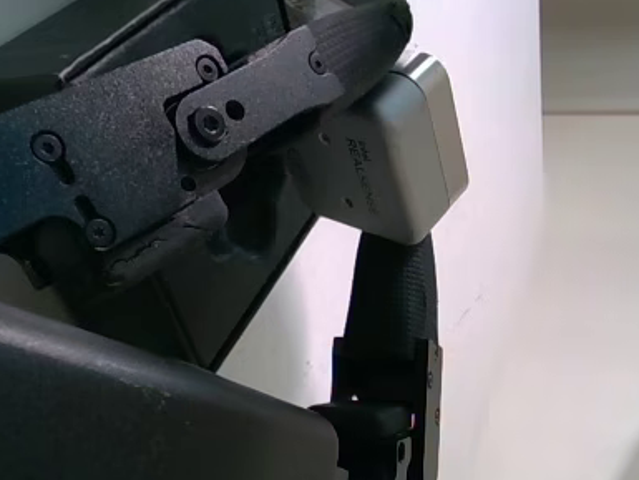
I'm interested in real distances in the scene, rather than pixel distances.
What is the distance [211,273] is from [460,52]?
0.381 m

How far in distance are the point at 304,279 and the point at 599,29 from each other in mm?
1483

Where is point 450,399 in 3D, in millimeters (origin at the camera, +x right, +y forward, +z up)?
(114, 573, -140)

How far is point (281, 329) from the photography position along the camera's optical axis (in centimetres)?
28.6

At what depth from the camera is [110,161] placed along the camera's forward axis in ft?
0.277

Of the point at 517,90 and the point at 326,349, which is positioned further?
the point at 517,90

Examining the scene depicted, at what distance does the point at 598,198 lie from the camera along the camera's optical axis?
46.86 inches

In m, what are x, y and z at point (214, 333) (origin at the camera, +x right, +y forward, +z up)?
(-0.027, 0.167, -0.024)

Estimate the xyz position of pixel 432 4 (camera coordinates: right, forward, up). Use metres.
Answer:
(0.072, 0.424, 0.150)

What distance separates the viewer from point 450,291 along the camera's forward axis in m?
0.535

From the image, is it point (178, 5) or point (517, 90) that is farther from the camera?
point (517, 90)

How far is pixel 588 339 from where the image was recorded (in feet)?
3.395

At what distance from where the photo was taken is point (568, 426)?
0.970m

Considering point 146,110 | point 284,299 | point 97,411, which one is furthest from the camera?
point 284,299

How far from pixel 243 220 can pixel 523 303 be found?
0.732 metres

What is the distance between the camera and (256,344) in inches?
10.59

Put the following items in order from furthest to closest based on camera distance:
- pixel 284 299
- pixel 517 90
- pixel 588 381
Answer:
pixel 588 381, pixel 517 90, pixel 284 299

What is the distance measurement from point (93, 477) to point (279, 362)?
23.0 centimetres

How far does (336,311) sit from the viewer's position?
1.105 ft

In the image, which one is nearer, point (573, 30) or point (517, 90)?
point (517, 90)

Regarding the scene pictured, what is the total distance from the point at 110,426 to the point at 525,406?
3.331 ft

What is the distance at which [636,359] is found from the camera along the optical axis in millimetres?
997

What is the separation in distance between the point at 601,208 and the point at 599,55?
0.471 metres
